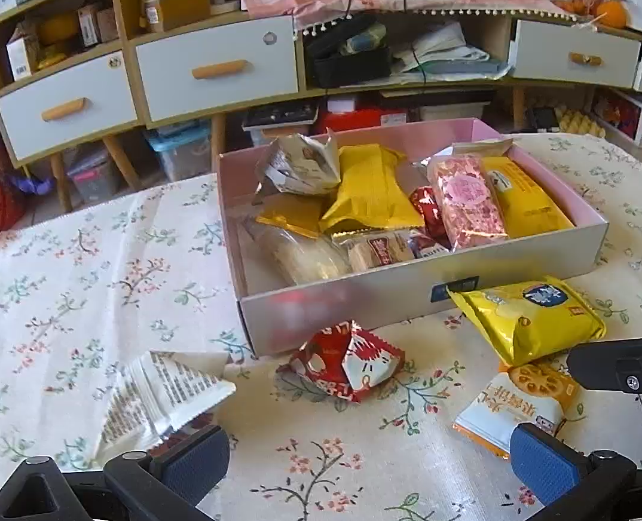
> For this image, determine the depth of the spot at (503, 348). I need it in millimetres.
219
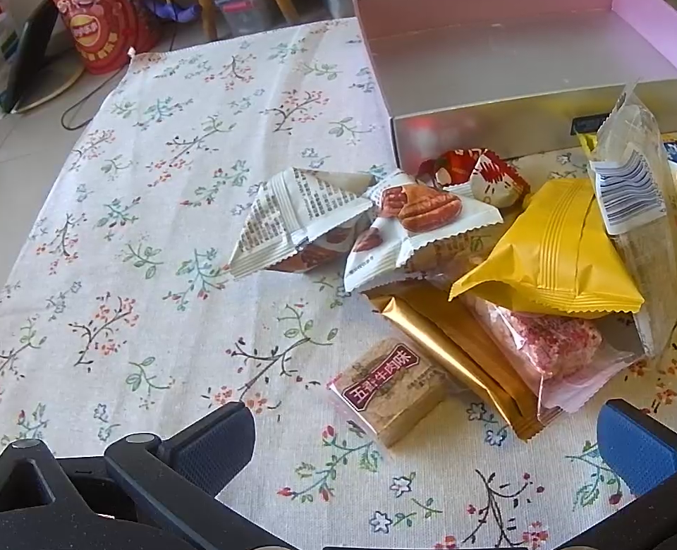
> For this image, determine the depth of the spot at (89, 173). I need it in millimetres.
415
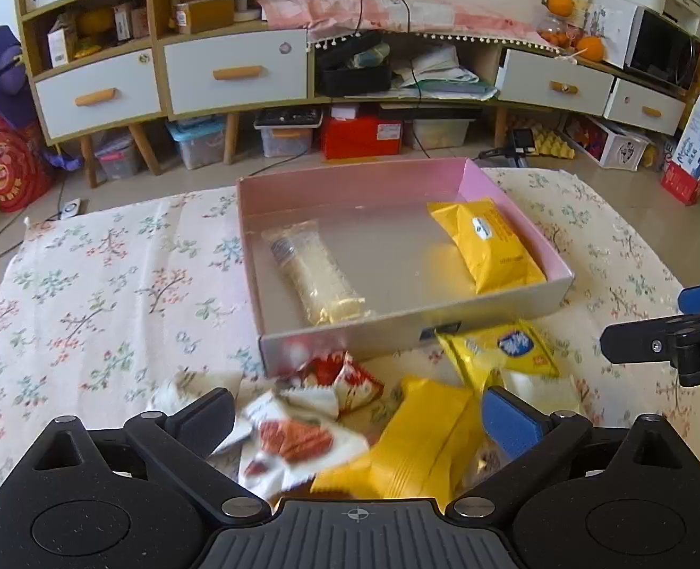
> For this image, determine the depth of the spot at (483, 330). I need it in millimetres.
278
